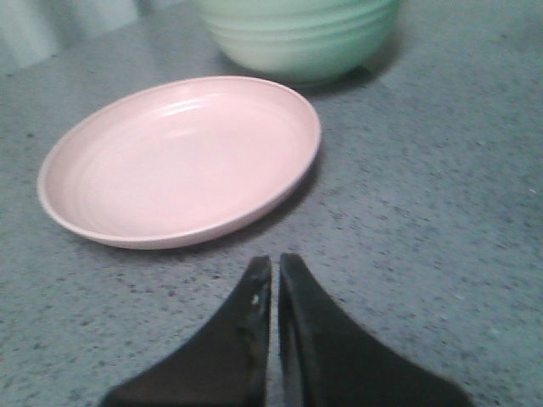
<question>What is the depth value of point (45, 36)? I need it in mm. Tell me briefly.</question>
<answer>Depth: 559 mm.</answer>
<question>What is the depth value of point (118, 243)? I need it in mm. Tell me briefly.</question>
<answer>Depth: 237 mm.</answer>
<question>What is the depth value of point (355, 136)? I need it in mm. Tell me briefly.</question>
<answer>Depth: 325 mm.</answer>
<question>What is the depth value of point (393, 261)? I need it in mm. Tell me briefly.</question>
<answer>Depth: 226 mm.</answer>
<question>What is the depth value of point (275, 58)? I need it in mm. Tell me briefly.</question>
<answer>Depth: 338 mm.</answer>
